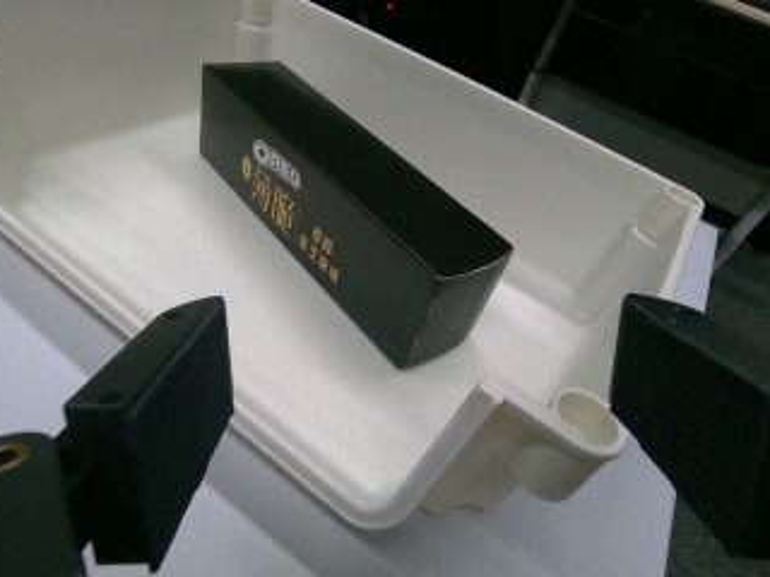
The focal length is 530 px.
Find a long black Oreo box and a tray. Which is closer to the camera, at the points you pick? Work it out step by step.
Long black Oreo box: pixel (405, 258), depth ≈ 20.2 cm
Tray: pixel (68, 75), depth ≈ 26.2 cm
Comparison: 20.2 < 26.2
Closer: long black Oreo box
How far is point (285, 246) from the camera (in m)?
0.27
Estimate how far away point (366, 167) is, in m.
0.24
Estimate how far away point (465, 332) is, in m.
0.24
